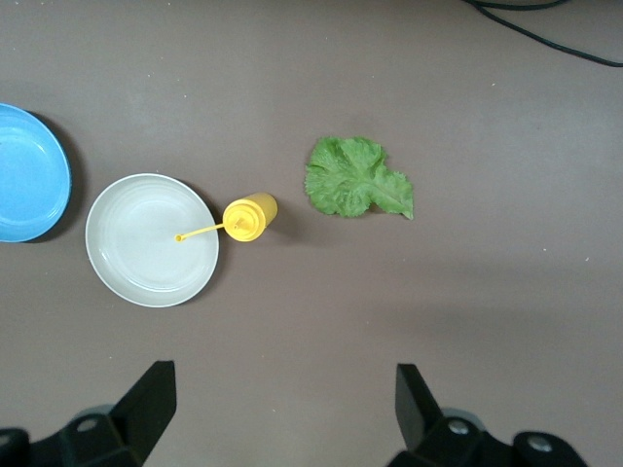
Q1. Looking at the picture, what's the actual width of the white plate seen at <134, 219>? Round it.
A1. 19 cm.

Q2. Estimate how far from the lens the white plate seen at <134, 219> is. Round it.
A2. 56 cm.

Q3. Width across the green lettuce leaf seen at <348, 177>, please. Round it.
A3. 14 cm.

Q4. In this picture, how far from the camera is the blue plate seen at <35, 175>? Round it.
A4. 55 cm.

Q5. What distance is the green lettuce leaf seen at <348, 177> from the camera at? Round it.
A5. 53 cm.

